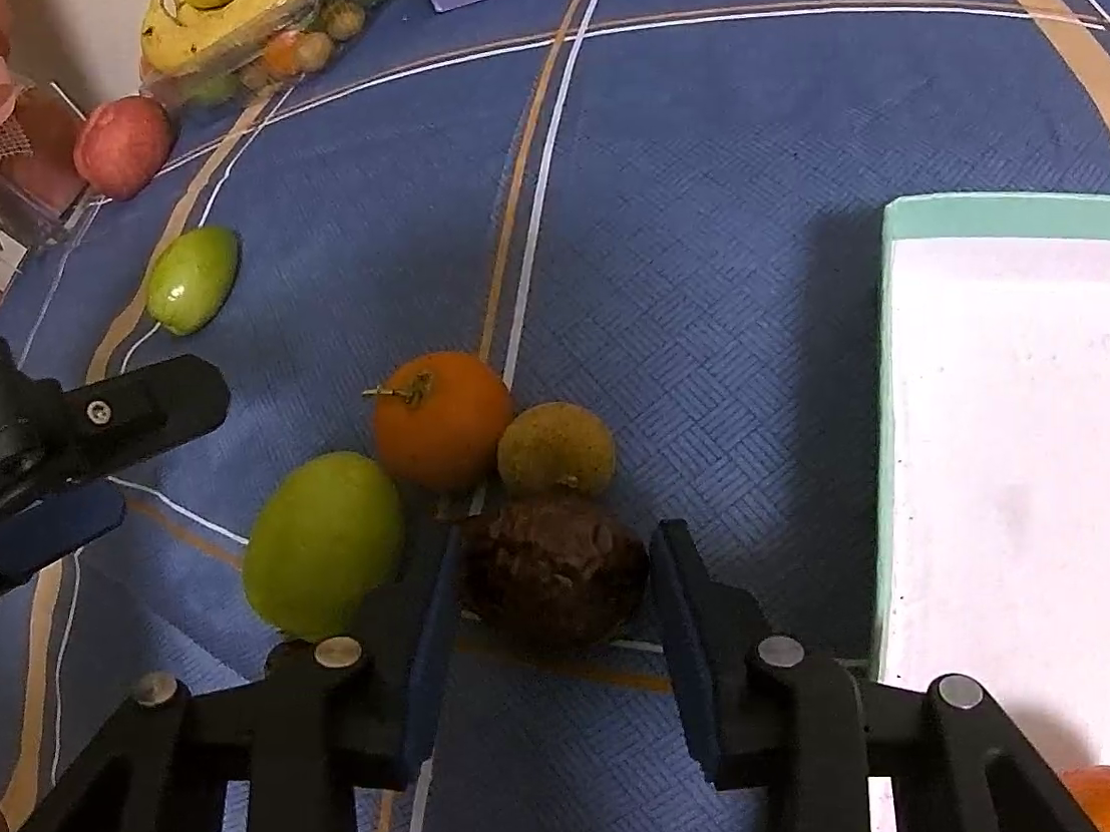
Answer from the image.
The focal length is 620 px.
the partly hidden orange @ (444,411) broader than 2 centimeters Answer: Yep.
depth from camera for the partly hidden orange @ (444,411)
A rough figure will do. Reply in plain English. Answer: By my estimate, the partly hidden orange @ (444,411) is 14 centimeters from the camera.
Work out whether the small yellow fruit @ (556,443) or the dark brown fruit @ (550,569) is the more distant one. Reply in plain English. Answer: Ranking the small yellow fruit @ (556,443) and the dark brown fruit @ (550,569) by depth, the farther comes out as the small yellow fruit.
